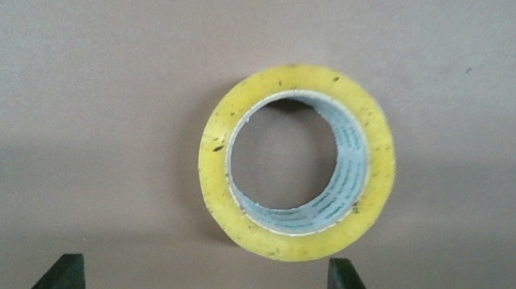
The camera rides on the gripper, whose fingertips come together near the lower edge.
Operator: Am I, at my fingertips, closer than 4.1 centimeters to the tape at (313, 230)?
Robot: no
